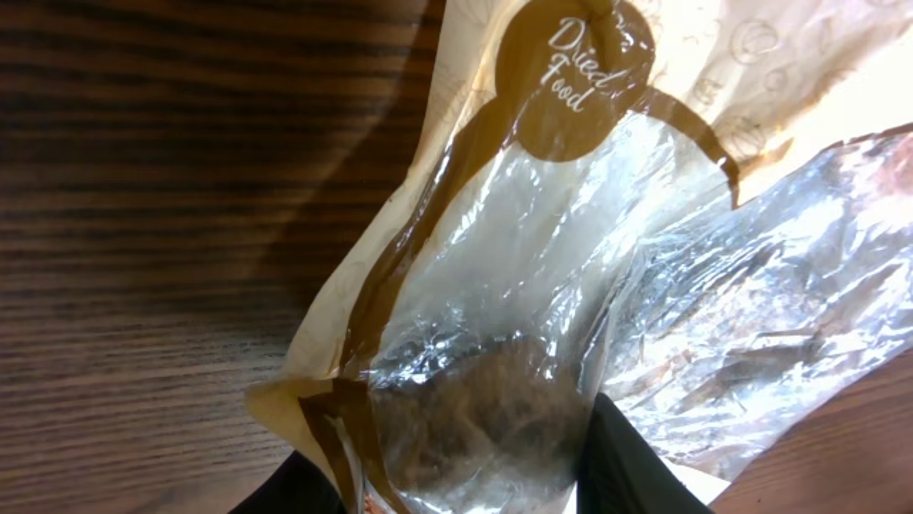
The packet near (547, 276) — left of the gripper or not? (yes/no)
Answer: no
